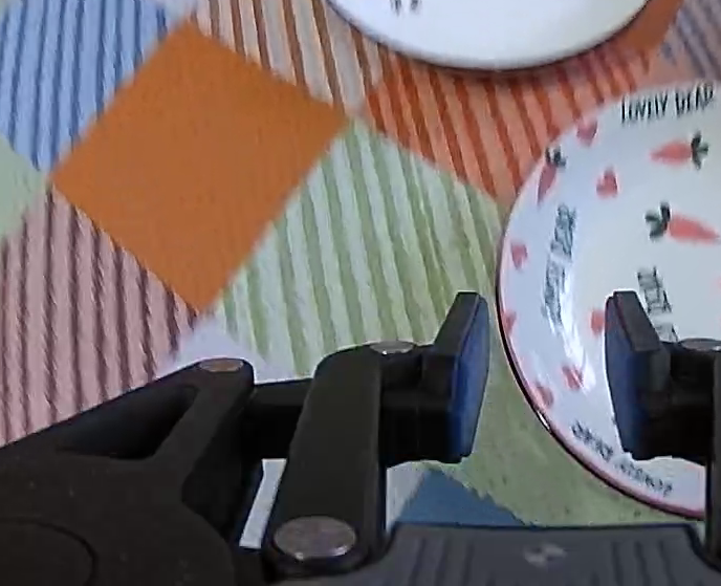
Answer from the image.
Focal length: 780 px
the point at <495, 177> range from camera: 37.4 centimeters
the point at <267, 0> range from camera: 43.0 centimeters
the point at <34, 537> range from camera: 6.9 centimeters
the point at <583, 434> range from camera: 28.5 centimeters
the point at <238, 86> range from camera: 40.9 centimeters
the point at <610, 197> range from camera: 33.4 centimeters
